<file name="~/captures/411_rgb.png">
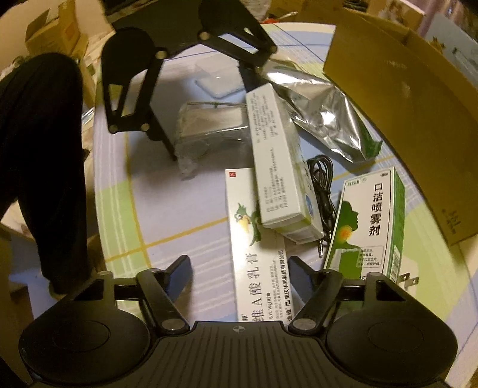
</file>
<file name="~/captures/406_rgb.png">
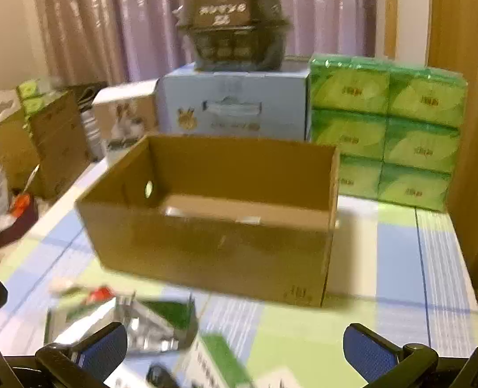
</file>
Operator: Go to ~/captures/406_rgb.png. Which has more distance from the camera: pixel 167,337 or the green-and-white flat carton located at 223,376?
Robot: pixel 167,337
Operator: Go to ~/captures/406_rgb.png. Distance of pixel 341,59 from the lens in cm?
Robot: 49.7
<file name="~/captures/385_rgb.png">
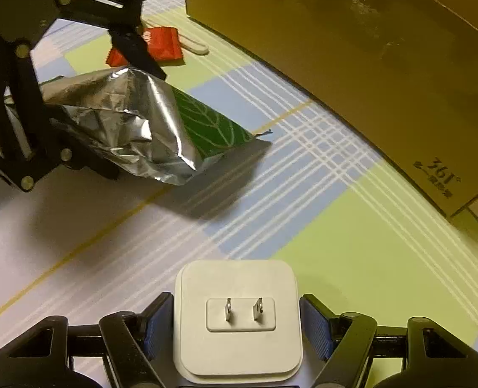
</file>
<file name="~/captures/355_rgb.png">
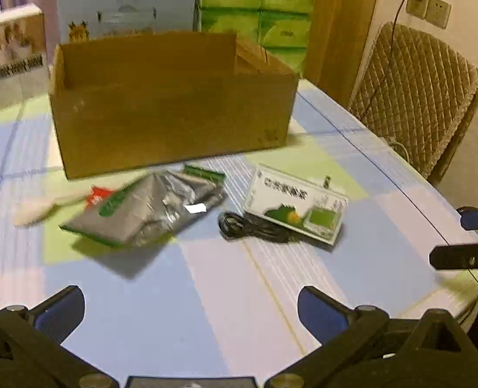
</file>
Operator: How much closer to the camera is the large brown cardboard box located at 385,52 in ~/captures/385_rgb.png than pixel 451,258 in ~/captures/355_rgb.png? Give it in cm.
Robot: 3.9
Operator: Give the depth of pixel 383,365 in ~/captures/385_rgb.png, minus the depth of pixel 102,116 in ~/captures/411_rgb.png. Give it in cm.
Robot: -9.9
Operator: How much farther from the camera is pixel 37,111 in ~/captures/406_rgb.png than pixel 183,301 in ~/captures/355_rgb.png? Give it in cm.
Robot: 84.5
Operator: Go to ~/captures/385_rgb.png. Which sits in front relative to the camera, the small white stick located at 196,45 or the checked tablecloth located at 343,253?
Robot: checked tablecloth
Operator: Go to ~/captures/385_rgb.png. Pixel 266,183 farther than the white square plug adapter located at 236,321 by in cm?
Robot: 8.9
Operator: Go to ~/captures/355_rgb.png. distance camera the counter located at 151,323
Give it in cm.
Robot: 26.8
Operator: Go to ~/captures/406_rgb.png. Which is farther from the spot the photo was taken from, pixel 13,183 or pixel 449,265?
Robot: pixel 13,183
